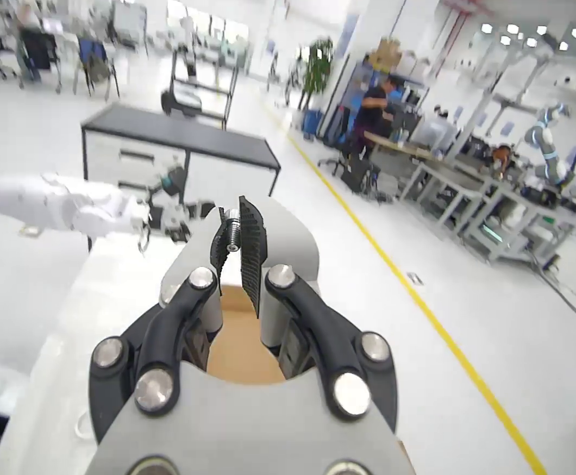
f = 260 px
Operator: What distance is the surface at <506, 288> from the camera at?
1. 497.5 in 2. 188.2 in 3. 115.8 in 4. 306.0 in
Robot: 3. 115.8 in
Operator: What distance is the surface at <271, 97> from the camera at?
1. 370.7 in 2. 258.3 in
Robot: 2. 258.3 in
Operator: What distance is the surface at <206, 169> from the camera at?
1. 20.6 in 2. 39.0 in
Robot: 2. 39.0 in
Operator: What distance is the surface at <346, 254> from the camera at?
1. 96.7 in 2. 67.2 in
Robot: 1. 96.7 in
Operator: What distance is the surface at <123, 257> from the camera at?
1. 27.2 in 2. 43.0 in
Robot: 1. 27.2 in
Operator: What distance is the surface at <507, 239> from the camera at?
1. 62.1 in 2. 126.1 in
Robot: 2. 126.1 in
